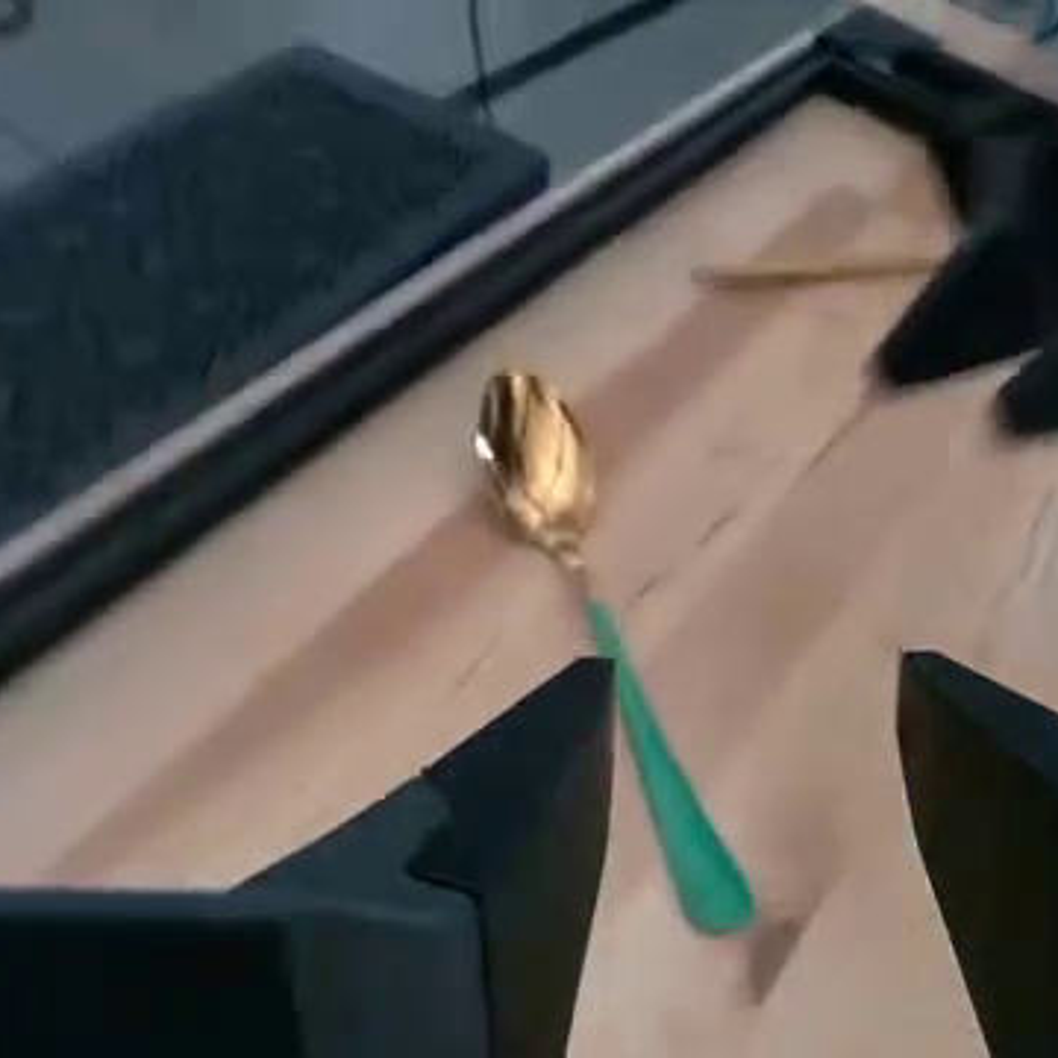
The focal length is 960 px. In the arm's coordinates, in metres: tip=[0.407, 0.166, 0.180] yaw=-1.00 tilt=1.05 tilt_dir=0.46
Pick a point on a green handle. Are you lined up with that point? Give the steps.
Green handle: pixel (703, 868)
Going straight down, the gripper lands at: (596, 1048)
Offset right in the picture ~ 0.029 m
Offset up in the picture ~ 0.048 m
Picture right, in the arm's axes = (cos(yaw), sin(yaw)) = (cos(-1.00), sin(-1.00)) = (0.540, -0.841)
Picture up, in the arm's axes = (-sin(yaw), cos(yaw)) = (0.841, 0.540)
Move = offset right * picture right + offset up * picture up = 0.029 * (0.540, -0.841) + 0.048 * (0.841, 0.540) = (0.056, 0.002) m
New position = tip + move = (0.407, 0.166) + (0.056, 0.002) = (0.463, 0.168) m
Length of the move = sqrt(0.056**2 + 0.002**2) = 0.056 m
Lined up (within 0.02 m)? 0.056 >= 0.02, so no
